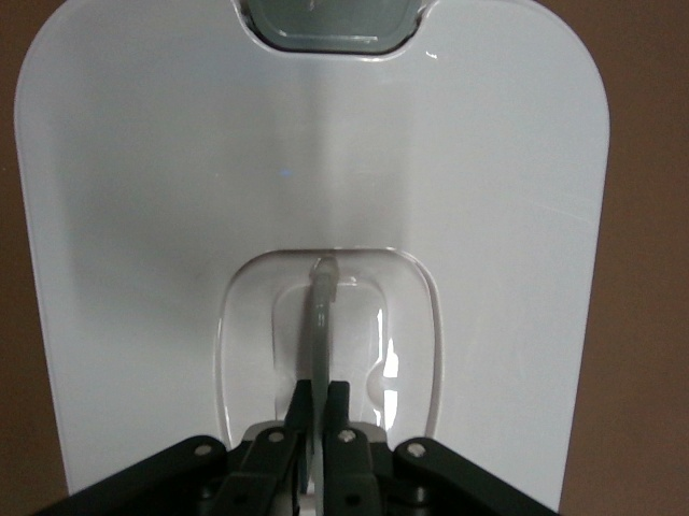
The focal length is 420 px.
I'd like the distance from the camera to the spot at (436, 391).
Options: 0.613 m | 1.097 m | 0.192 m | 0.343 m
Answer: 0.192 m
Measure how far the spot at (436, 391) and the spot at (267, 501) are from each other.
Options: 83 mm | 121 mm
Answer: 121 mm
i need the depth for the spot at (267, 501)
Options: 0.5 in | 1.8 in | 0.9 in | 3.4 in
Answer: 3.4 in
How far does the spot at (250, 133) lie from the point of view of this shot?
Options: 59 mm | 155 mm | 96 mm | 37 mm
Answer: 155 mm
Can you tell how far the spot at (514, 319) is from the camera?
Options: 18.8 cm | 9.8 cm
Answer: 18.8 cm
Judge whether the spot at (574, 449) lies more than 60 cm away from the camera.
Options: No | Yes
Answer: No
